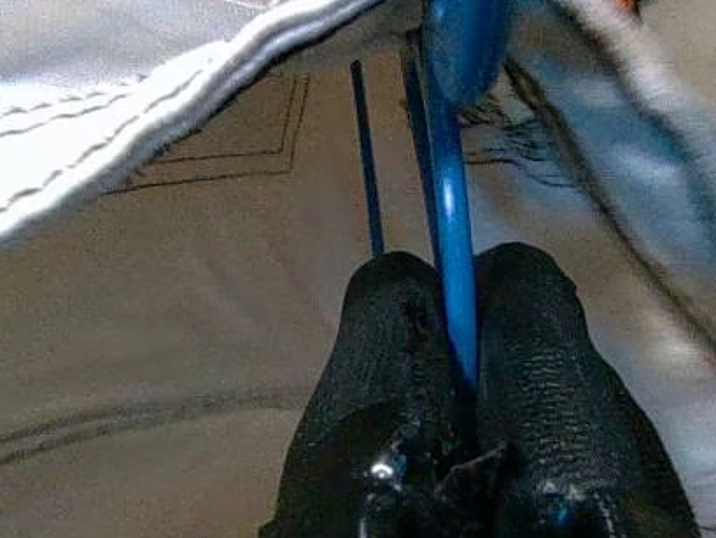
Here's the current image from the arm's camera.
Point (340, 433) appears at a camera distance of 6.3 cm.
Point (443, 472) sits 6.3 cm from the camera.
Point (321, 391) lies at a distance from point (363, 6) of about 4.2 cm.
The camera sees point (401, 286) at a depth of 7.7 cm.
